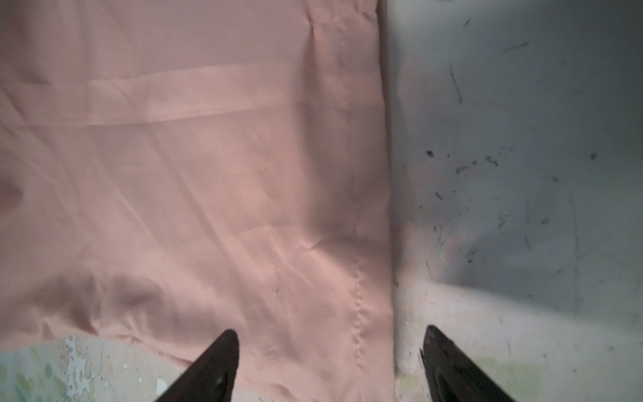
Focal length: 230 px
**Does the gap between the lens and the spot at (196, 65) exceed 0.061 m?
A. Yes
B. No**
A

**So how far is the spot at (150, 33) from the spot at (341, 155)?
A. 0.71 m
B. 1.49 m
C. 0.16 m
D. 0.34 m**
C

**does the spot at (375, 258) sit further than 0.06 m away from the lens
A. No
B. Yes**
B

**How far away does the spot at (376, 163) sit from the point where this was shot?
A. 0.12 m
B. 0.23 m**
A

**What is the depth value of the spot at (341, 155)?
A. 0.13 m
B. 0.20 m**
A

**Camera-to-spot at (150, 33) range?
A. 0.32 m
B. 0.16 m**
B

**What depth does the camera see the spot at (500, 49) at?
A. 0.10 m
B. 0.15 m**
A

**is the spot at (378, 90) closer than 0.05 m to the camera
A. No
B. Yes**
A

